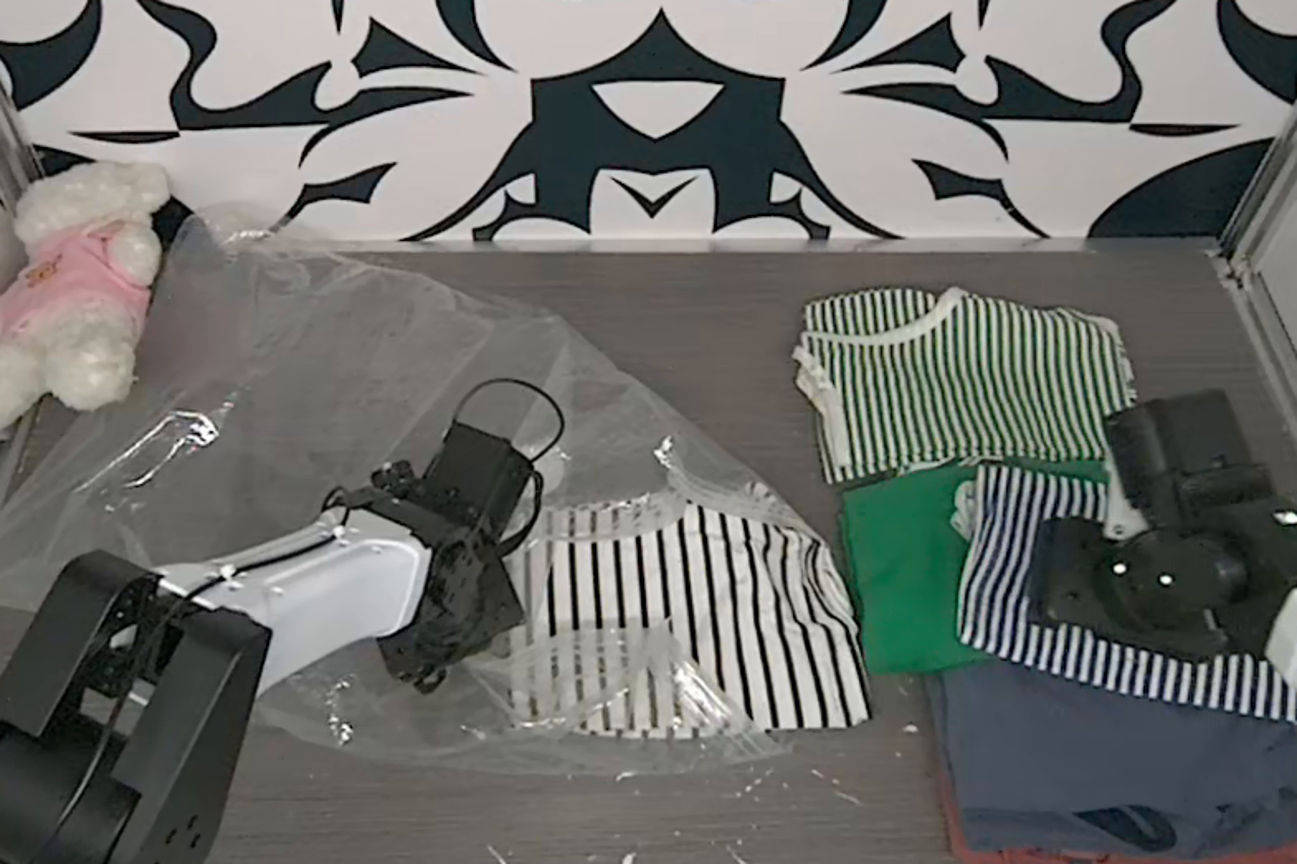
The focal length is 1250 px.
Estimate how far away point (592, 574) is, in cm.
99.4
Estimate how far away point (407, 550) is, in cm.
66.7
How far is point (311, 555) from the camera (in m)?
0.612
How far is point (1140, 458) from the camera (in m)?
0.665
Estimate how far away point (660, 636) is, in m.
0.846
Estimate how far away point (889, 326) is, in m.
1.131
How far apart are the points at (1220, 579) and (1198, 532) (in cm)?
3.3
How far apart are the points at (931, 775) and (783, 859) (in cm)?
12.2
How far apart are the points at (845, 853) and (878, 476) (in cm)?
30.7
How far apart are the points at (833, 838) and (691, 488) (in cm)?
26.3
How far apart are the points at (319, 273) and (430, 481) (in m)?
0.455
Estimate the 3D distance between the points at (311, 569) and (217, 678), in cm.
11.9
